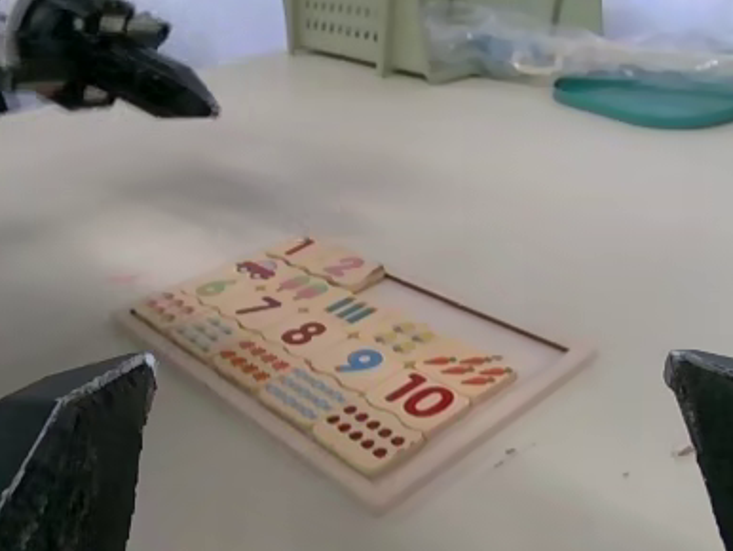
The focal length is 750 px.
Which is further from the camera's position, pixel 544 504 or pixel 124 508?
pixel 544 504

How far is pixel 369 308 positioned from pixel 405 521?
0.134 m

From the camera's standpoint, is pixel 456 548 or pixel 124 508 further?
pixel 456 548

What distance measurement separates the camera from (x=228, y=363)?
321mm

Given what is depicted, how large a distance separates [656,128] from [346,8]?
391 mm

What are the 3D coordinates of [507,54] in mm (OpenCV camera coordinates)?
(137, -214, 742)

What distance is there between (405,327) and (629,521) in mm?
135

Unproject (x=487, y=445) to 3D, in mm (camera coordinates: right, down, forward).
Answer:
(44, 62, 268)

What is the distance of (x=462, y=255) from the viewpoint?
0.409m

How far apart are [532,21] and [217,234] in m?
0.592

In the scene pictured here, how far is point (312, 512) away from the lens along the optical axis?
244mm

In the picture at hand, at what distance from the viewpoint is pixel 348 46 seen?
853 millimetres

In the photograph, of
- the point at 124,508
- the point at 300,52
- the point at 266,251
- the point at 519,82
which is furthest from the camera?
the point at 300,52

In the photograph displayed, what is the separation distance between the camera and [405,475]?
10.02 inches

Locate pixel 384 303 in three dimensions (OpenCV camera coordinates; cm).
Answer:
(0.9, 1.4, 36.8)

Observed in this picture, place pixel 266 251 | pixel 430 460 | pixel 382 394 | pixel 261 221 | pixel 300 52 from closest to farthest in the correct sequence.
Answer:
pixel 430 460 → pixel 382 394 → pixel 266 251 → pixel 261 221 → pixel 300 52

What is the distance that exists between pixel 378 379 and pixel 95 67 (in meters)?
0.248

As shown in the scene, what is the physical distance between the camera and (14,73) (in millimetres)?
409

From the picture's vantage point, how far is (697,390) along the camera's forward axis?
9.4cm

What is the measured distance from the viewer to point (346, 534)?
9.19 inches

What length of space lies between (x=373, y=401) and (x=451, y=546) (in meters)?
0.075

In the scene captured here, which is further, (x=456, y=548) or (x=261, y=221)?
(x=261, y=221)

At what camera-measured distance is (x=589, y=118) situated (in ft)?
2.031
